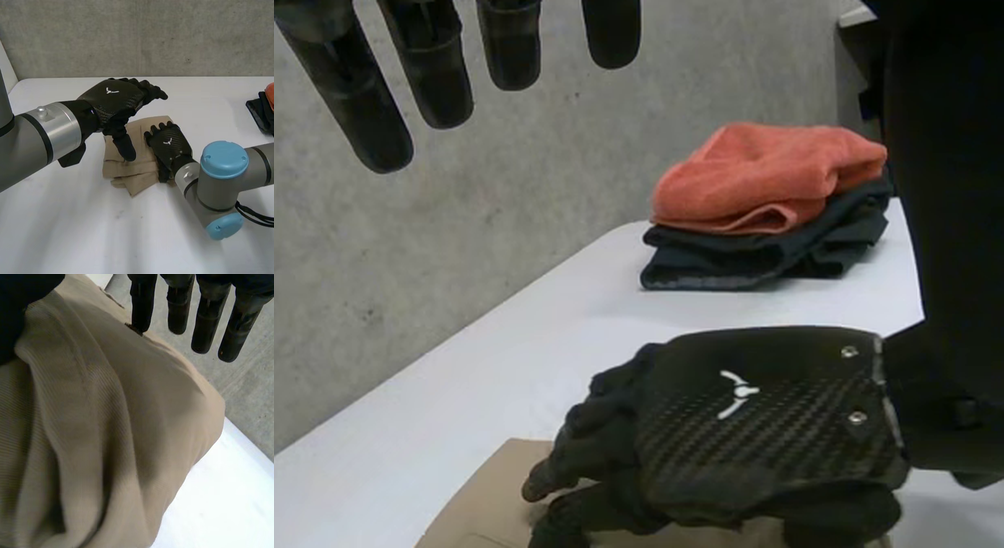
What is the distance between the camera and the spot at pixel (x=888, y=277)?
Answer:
about 57.6 centimetres
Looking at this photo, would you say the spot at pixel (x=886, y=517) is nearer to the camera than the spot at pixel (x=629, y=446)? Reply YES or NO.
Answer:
YES
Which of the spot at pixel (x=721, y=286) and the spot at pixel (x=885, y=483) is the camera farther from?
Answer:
the spot at pixel (x=721, y=286)
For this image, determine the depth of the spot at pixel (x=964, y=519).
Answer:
about 31.2 centimetres
